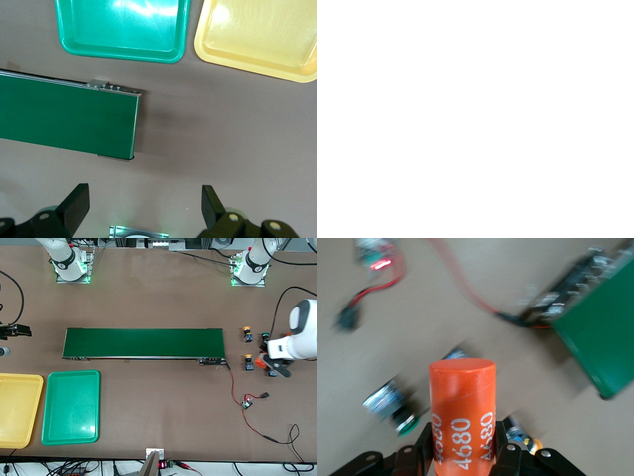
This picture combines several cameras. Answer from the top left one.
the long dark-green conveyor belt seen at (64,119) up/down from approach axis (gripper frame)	3.2 cm up
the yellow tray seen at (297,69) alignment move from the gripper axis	29.8 cm right, then 13.7 cm up
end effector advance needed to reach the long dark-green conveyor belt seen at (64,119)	24.6 cm
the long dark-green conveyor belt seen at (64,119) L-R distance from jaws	18.9 cm left
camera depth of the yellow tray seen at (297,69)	39.2 cm
